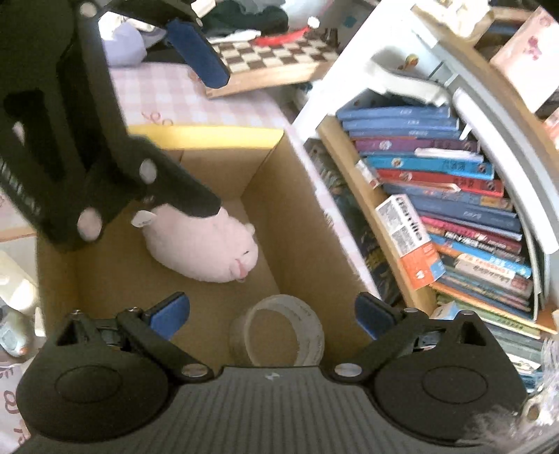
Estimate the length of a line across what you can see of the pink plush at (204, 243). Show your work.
True size: about 10.1 cm
Edge pixels: (145, 241), (257, 246)
Size in the image = sqrt((257 - 145)^2 + (246 - 241)^2) = 112 px
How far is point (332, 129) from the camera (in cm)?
45.9
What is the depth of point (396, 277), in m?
0.358
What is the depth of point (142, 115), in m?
0.324
